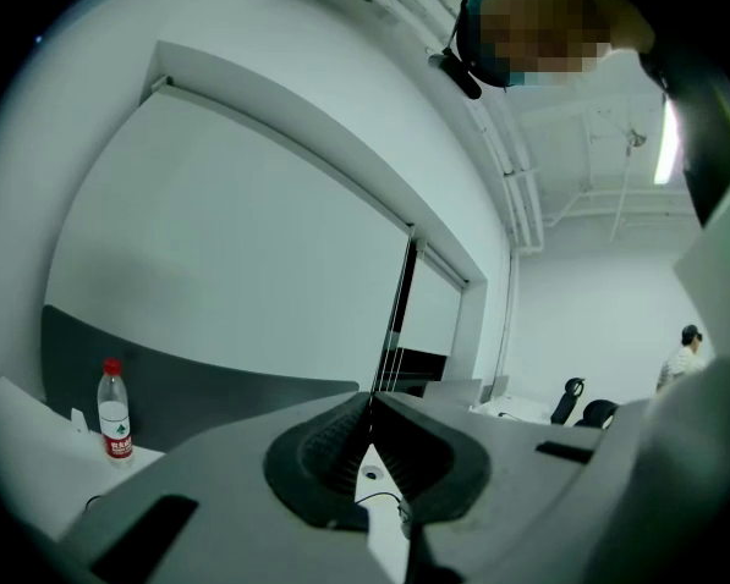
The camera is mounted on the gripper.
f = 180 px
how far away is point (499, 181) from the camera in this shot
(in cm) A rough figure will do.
139 cm
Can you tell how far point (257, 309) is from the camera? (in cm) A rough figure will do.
50 cm
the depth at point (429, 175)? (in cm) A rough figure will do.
81 cm
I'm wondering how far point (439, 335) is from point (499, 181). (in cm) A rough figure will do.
159 cm
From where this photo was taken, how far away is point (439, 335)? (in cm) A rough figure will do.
121 cm
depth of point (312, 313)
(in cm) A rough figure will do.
61 cm
